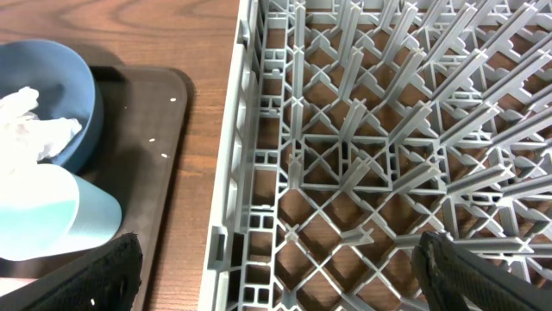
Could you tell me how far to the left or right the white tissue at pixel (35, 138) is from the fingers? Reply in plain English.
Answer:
The horizontal offset in the image from the tool tip to the white tissue at pixel (35, 138) is 10.1in to the left.
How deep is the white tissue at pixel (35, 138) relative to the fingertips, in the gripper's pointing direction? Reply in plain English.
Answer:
Depth-wise, along the approach, the white tissue at pixel (35, 138) lies in front of the fingers by 8.0in.
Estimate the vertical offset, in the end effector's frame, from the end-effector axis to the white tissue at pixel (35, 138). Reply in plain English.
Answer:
In the gripper's frame, the vertical correction needed to align with the white tissue at pixel (35, 138) is 1.5in down.
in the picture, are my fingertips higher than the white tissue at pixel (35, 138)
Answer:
No.
